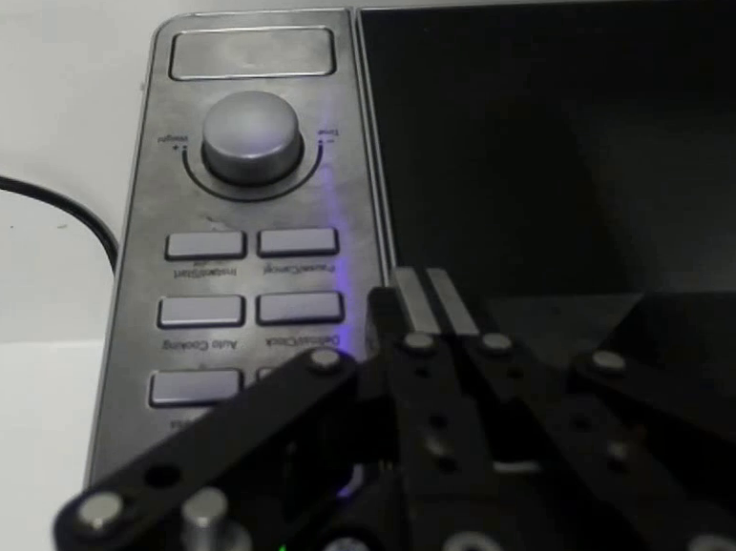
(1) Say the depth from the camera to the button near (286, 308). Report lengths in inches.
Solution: Around 7.0 in
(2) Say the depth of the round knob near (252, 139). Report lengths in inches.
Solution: Around 7.9 in
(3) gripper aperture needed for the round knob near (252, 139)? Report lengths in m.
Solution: Around 0.030 m
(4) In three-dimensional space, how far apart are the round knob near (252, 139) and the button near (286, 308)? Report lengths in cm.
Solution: Around 5.6 cm
